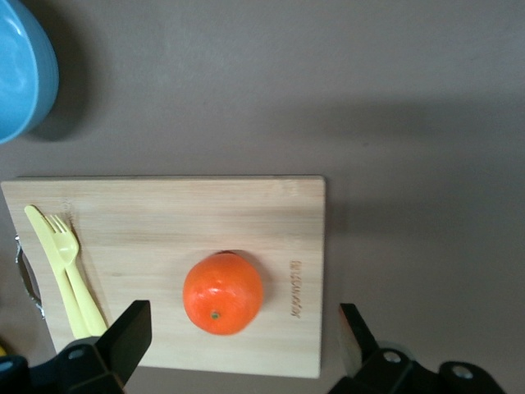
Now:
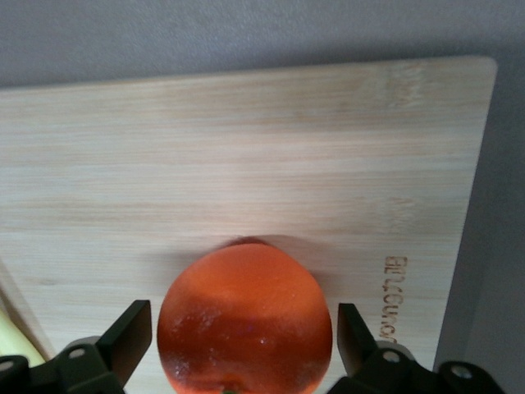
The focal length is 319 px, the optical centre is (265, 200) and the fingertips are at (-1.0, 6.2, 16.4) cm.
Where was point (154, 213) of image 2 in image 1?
[180, 238]
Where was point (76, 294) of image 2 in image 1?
[132, 281]
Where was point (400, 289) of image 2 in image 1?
[299, 277]
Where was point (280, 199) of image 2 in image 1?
[241, 232]
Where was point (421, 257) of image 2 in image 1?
[306, 261]
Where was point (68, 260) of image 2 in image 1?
[130, 262]
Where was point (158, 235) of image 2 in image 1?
[181, 249]
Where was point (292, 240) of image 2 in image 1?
[247, 252]
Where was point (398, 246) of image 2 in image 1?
[295, 256]
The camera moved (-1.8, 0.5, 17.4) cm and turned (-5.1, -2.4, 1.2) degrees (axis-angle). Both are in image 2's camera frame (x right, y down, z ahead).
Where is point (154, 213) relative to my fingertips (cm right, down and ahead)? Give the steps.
Same point in image 1: (180, 238)
Lens distortion: small
With the camera's turn undone = (180, 238) rotated by (5.1, 2.4, -1.2) degrees = (195, 211)
Parallax in x = 195 - 154 = 41 px
Pixels from centre = 195 - 265 = -70 px
Depth = (focal length * move right - pixels from centre * move ahead) / parallax = (319 * (-1.8) - (-70) * 17.4) / 41 = (-574.2 - (-1218)) / 41 = 643.8 / 41 = 15.7 cm
Right of the camera = (x - centre x) * depth / focal length = (154 - 265) * 15.7 / 319 = -5.5 cm
Down from the camera = (y - centre y) * depth / focal length = (213 - 200) * 15.7 / 319 = 0.6 cm
Offset = (right, down, depth) - fingertips = (-5.5, 0.6, 15.7) - (-1.0, 6.2, 16.4) = (-4.5, -5.6, -0.7) cm
Between the fingers? no
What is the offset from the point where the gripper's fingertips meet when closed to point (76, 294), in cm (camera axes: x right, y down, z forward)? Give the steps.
Same point in image 1: (132, 281)
Lens distortion: small
With the camera's turn undone = (132, 281) rotated by (5.1, 2.4, -1.2) degrees = (151, 253)
Parallax in x = 151 - 76 = 75 px
Pixels from centre = 151 - 265 = -114 px
Depth = (focal length * move right - pixels from centre * move ahead) / parallax = (319 * (-1.8) - (-114) * 17.4) / 75 = (-574.2 - (-1983.6)) / 75 = 1409.4 / 75 = 18.8 cm
Right of the camera = (x - centre x) * depth / focal length = (76 - 265) * 18.8 / 319 = -11.1 cm
Down from the camera = (y - centre y) * depth / focal length = (294 - 200) * 18.8 / 319 = 5.5 cm
Offset = (right, down, depth) - fingertips = (-11.1, 5.5, 18.8) - (-1.0, 6.2, 16.4) = (-10.1, -0.7, 2.4) cm
Between the fingers? no
